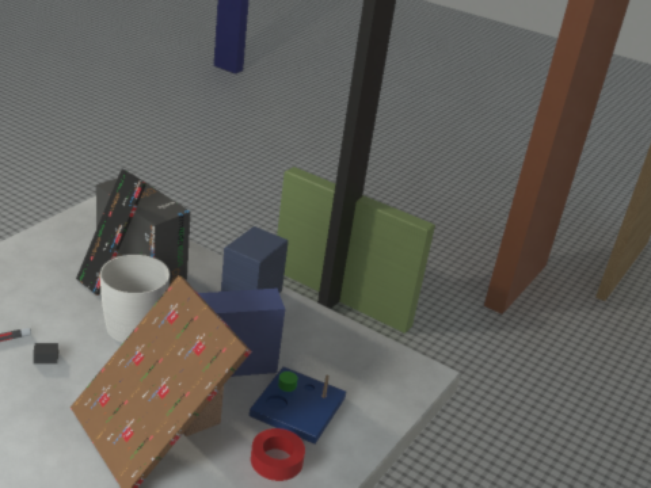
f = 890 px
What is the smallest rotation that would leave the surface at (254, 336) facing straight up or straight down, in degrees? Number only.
90
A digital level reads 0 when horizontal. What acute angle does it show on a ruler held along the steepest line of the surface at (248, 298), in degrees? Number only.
0
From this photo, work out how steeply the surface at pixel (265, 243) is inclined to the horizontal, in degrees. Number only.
0
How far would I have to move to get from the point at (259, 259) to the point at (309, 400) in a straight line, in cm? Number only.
19.0
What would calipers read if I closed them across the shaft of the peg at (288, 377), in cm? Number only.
2.1
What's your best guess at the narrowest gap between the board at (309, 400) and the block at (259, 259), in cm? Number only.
11.0
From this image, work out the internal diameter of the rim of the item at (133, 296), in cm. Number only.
7.7
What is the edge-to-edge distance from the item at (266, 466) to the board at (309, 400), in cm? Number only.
1.5
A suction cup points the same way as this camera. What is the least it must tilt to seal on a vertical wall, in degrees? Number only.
32
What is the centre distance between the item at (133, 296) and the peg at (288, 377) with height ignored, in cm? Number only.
20.7
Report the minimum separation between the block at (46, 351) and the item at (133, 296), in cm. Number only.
6.2
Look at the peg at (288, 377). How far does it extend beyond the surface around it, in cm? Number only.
1.2
